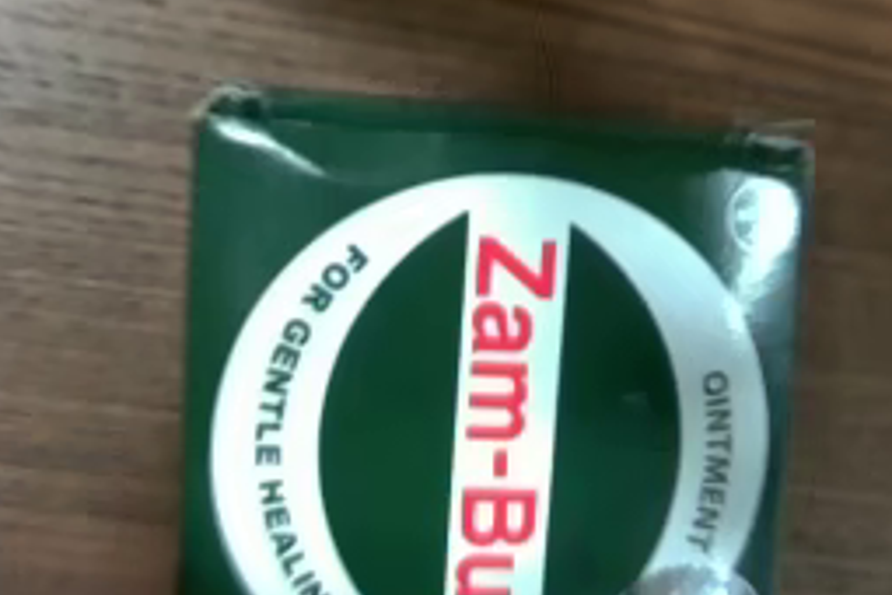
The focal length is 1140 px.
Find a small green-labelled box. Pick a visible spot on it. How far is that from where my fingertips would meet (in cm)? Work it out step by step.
Where the fingertips would meet: at (529, 552), depth ≈ 9.5 cm
Small green-labelled box: at (491, 292), depth ≈ 10.8 cm
Ahead = object depth − fingertip depth = 10.8 − 9.5 = 1.3 cm
Right of the fingertips ≈ -0.4 cm
Down from the fingertips ≈ -2.0 cm
Distance = √(ahead² + right² + down²) = √(1.3² + (-0.4)² + (-2.0)²) = 2.4 cm
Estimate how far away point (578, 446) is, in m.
0.111
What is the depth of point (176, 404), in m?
0.134
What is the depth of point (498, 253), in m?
0.108
